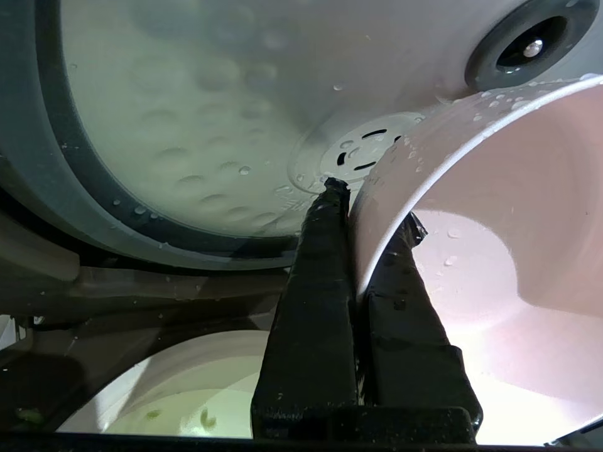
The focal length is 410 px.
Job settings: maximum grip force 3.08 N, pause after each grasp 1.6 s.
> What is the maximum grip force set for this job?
The maximum grip force is 3.08 N.
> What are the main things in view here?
A black gripper, a pale pink container, a grey drain area and a pale dish
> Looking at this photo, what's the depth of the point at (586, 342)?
~0.164 m
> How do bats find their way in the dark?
Many bats use echolocation, making high-pitched calls and listening for the echoes.
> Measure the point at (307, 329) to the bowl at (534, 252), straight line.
~0.135 m
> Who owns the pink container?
Can't tell from the photo
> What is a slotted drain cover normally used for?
It lets water drain away while holding back larger bits.
